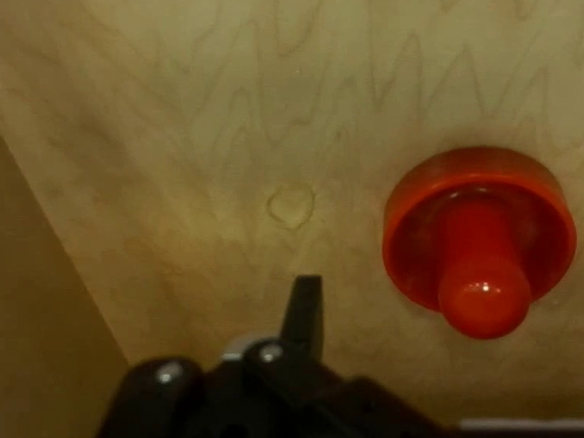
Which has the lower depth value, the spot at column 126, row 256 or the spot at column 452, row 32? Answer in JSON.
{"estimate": "spot at column 452, row 32"}

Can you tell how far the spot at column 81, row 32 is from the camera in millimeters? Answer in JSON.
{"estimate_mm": 207}

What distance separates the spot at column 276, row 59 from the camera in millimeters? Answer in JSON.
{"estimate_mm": 202}

